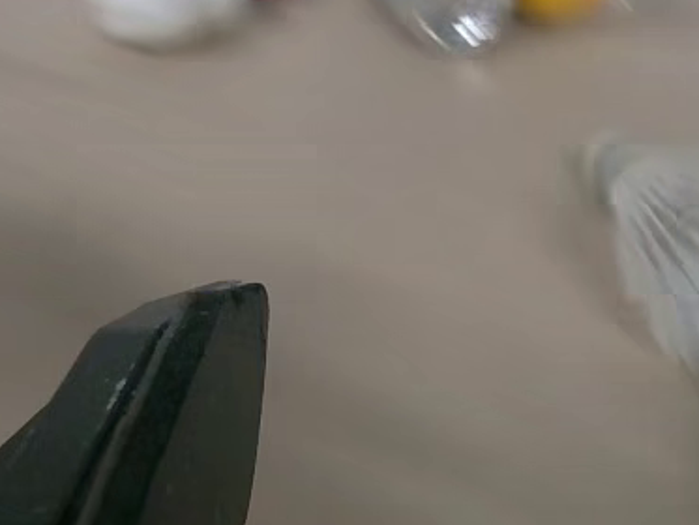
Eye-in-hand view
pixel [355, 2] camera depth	16 in
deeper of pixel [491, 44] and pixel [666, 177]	pixel [491, 44]
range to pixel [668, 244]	9 in
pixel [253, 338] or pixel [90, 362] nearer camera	pixel [90, 362]
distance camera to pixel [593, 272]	9 in
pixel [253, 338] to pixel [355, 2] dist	14 in
